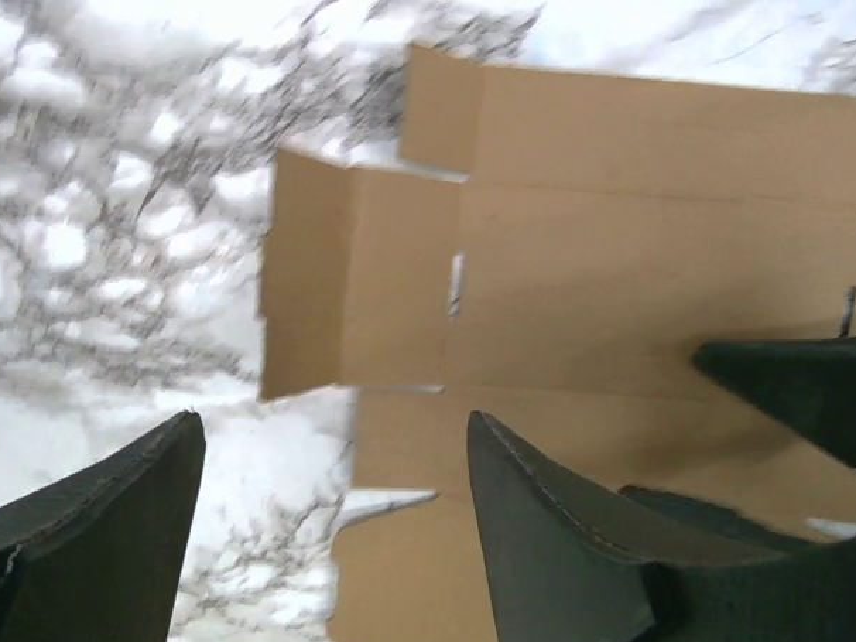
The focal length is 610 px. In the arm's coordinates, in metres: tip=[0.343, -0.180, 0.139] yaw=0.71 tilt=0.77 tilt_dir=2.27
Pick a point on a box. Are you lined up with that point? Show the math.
Box: pixel (650, 222)
Spot straight below the gripper: (341, 362)
Error right in the picture ≈ 0.135 m
Error up in the picture ≈ 0.061 m
Picture right, in the arm's axes = (cos(yaw), sin(yaw)) = (cos(0.71), sin(0.71)) = (0.758, 0.652)
Picture up, in the arm's axes = (-sin(yaw), cos(yaw)) = (-0.652, 0.758)
Move = error right × picture right + error up × picture up = 0.135 × (0.758, 0.652) + 0.061 × (-0.652, 0.758) = (0.063, 0.134) m
Target = tip + move = (0.343, -0.180) + (0.063, 0.134) = (0.406, -0.046) m
Distance to move = √(0.063² + 0.134²) = 0.148 m
Lined up (within 0.02 m)? 0.148 ≥ 0.02, so no
